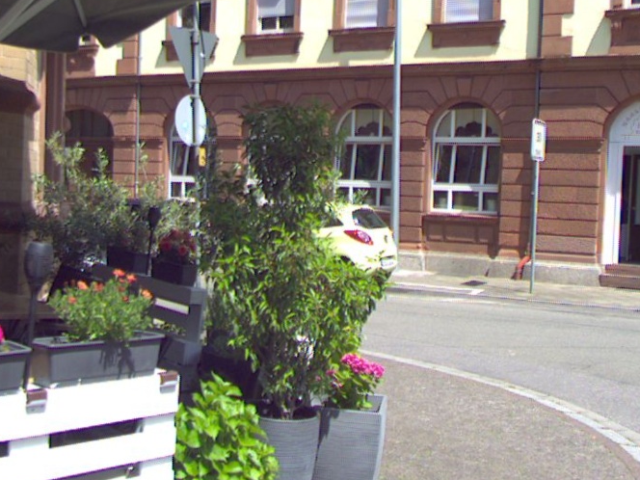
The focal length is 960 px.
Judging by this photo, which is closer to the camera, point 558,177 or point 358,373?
point 358,373

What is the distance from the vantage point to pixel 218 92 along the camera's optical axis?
890 inches

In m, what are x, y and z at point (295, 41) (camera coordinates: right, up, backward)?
(-0.59, 4.31, -21.63)

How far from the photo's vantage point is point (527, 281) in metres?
18.4

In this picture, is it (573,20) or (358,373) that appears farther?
(573,20)

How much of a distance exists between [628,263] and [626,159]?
104 inches

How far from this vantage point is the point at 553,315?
13.4m

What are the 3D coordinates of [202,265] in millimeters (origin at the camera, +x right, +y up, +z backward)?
(-491, -102, -3960)

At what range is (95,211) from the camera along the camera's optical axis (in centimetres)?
675

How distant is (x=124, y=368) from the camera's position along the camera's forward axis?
6.53 metres

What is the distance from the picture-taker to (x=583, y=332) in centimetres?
1189

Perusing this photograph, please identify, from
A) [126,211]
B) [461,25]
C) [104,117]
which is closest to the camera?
[126,211]

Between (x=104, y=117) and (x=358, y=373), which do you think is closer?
(x=358, y=373)

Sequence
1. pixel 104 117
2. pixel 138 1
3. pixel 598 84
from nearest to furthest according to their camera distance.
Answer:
pixel 138 1 → pixel 598 84 → pixel 104 117

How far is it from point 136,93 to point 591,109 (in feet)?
36.1

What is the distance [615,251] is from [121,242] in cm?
1413

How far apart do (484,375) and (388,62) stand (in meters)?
12.4

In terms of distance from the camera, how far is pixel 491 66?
19.6m

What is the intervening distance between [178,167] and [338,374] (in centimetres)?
1834

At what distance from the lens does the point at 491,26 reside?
1955 centimetres

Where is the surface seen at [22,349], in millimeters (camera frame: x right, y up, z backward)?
(-1995, -704, -6272)

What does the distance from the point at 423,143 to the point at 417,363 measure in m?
11.5

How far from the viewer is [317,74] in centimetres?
2142
